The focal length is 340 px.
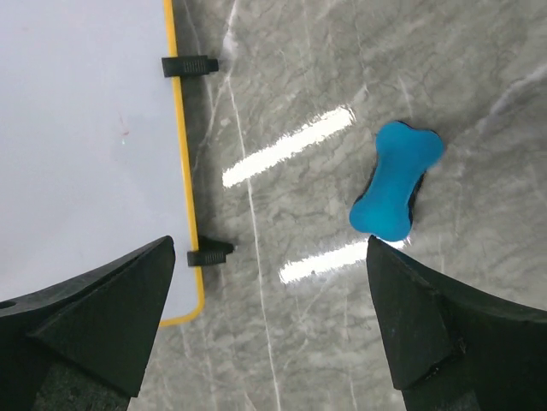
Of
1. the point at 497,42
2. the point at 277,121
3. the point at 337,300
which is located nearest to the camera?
the point at 497,42

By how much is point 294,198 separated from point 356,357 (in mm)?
140

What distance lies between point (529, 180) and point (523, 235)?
34 millimetres

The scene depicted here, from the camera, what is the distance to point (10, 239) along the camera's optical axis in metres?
0.242

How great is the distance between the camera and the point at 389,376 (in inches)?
10.40

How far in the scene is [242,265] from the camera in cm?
29.6

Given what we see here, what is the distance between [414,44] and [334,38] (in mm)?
49

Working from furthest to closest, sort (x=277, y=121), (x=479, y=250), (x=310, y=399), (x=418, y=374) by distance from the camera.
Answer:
(x=310, y=399) → (x=277, y=121) → (x=479, y=250) → (x=418, y=374)

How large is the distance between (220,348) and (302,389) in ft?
0.296

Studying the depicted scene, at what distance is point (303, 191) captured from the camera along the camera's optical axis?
251 millimetres

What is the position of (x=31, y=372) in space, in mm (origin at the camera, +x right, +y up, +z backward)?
(-50, -34, -67)

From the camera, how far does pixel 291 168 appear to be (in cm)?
25.1

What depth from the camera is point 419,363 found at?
3.61 inches

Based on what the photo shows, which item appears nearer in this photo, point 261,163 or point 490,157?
point 490,157

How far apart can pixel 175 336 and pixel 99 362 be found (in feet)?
0.976

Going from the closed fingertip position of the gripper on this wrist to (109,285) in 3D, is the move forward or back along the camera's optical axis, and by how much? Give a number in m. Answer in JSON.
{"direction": "back", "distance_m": 0.053}

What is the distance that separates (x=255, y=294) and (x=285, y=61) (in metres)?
0.193

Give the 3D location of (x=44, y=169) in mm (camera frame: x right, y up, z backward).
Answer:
(-167, 24, -236)

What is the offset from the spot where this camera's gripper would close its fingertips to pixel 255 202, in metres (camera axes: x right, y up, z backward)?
(-0.015, 0.019, -0.123)

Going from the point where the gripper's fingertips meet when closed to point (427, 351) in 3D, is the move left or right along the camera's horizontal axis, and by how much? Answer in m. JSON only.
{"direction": "right", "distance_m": 0.043}

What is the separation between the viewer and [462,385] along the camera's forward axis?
0.071 meters

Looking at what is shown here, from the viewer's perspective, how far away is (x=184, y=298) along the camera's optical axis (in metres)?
0.292

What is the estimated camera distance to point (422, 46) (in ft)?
0.636

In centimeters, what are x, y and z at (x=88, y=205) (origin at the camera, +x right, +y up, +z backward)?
(-14.6, -0.2, -25.3)

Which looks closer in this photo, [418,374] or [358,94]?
[418,374]

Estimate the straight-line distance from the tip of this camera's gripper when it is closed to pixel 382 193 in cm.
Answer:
9.1

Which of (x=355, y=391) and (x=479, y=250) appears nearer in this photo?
(x=479, y=250)
